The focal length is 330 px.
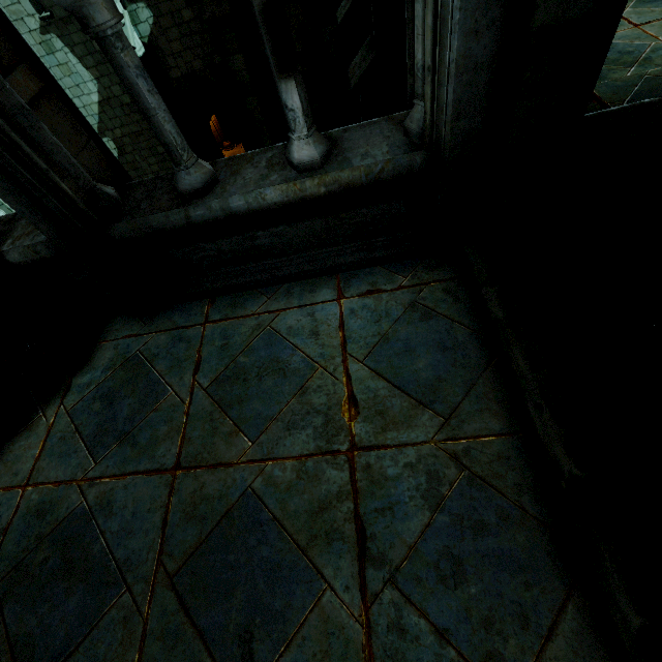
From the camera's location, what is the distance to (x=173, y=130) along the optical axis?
241cm

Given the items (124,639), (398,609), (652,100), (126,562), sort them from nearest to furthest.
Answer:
(398,609)
(124,639)
(126,562)
(652,100)

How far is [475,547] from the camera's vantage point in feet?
6.17

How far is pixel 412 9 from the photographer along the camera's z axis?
229 cm

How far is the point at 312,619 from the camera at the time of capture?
6.12ft

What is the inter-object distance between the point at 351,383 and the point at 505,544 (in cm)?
136

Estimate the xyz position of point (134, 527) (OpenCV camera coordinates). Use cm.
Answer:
(-139, 139, 236)

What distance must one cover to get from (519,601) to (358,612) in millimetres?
853

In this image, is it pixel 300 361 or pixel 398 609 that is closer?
pixel 398 609

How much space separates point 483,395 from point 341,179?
6.20 ft

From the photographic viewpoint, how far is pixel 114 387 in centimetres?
309

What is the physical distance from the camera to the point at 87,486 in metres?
2.61

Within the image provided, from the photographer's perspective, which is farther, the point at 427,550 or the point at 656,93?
the point at 656,93

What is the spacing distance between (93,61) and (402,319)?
14607mm

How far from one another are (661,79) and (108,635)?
234 inches

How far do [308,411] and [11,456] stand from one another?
2.71 meters

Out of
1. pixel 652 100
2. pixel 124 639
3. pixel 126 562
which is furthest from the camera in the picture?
pixel 652 100

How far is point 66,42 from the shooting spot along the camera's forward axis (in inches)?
414

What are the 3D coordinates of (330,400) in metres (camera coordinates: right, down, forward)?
(0.00, 0.54, 2.55)

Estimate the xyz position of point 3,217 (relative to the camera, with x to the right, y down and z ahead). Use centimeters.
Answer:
(-331, -115, 335)

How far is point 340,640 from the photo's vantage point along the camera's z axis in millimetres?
1791

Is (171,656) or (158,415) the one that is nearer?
(171,656)

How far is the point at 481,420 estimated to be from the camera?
224 centimetres
